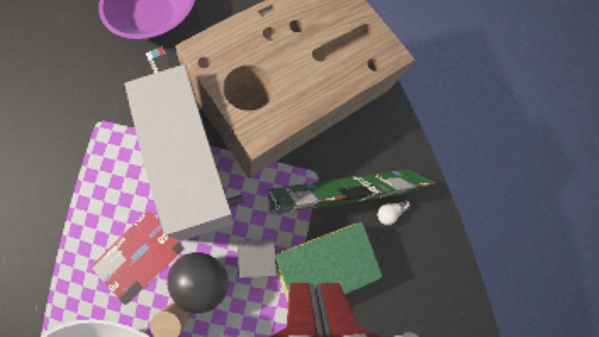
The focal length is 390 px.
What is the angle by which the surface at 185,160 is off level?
0 degrees
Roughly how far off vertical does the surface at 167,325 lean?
89 degrees
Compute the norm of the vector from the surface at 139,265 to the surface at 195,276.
0.08 m
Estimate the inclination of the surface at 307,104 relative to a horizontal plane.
0 degrees
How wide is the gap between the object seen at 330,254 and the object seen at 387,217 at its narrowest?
0.03 m
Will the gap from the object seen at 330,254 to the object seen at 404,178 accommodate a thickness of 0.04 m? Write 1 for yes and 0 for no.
0
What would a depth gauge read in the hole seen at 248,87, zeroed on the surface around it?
0.05 m
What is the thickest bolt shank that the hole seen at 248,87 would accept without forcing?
0.04 m
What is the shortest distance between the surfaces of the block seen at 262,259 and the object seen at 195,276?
0.01 m
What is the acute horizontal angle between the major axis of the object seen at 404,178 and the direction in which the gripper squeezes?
10 degrees
